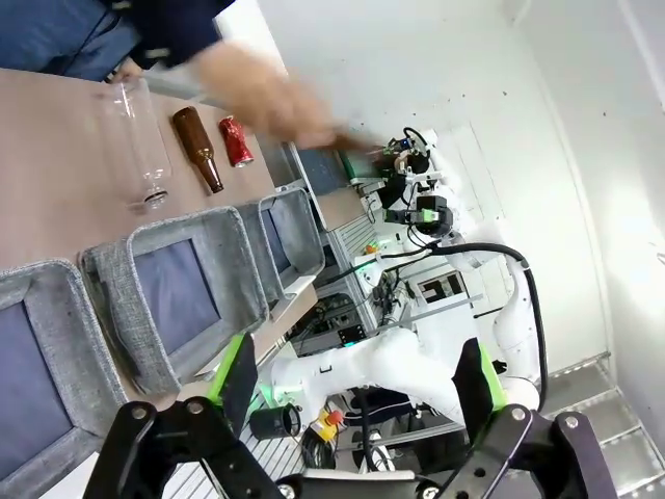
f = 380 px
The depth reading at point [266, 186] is 1.0 m.
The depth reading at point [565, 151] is 2.8 m.
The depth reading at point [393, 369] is 0.8 m.
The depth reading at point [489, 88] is 2.9 m.
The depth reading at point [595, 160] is 2.5 m.
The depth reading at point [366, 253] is 2.2 m.
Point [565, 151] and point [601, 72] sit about 0.9 m from each other.
